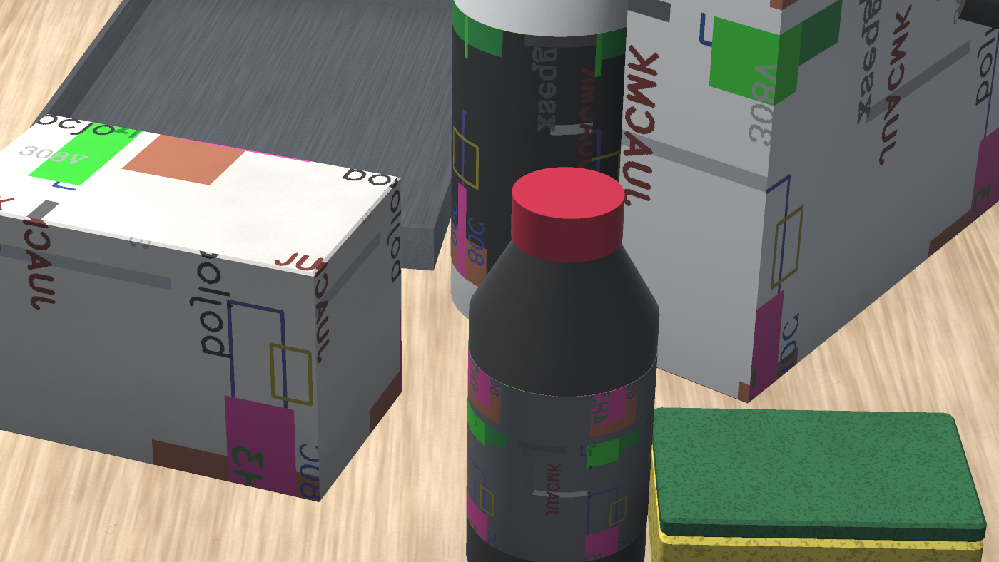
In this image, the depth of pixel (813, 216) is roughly 28 inches.
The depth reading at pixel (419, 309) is 30 inches.
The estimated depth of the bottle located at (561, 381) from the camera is 23 inches.
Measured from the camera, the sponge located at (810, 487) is 25 inches away.
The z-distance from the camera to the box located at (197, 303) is 26 inches.
